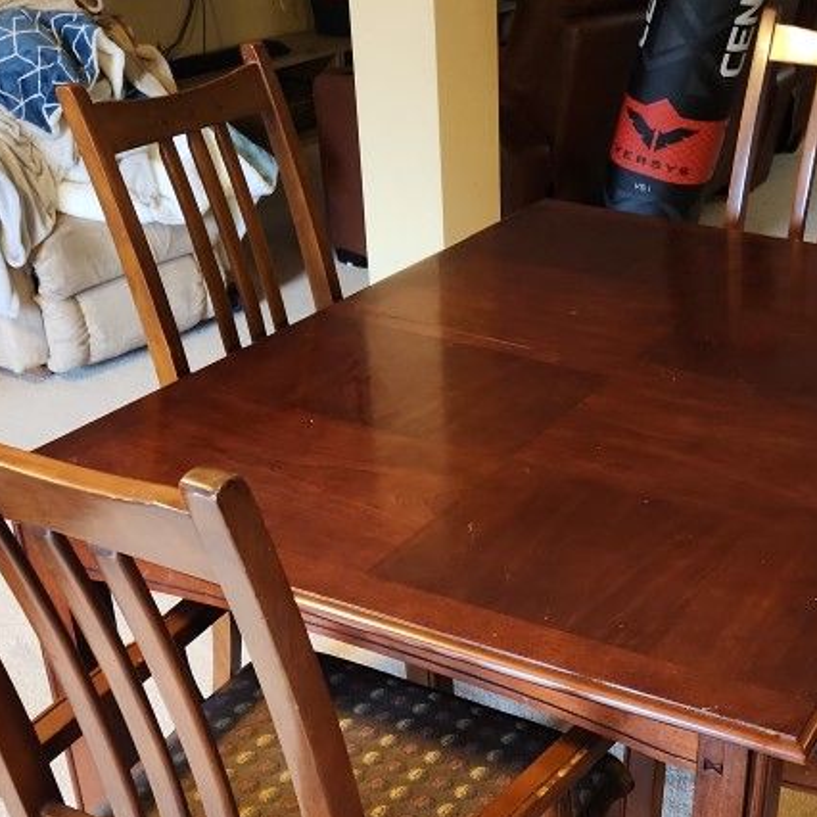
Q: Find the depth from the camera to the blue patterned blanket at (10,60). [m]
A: roughly 3.43 m
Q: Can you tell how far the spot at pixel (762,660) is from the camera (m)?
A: roughly 1.72 m
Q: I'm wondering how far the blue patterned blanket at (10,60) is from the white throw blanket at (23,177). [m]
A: roughly 0.27 m
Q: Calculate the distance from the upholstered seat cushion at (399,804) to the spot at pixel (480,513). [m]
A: roughly 0.33 m
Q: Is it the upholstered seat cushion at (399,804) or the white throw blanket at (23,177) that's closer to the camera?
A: the upholstered seat cushion
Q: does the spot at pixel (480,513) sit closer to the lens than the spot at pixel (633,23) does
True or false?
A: true
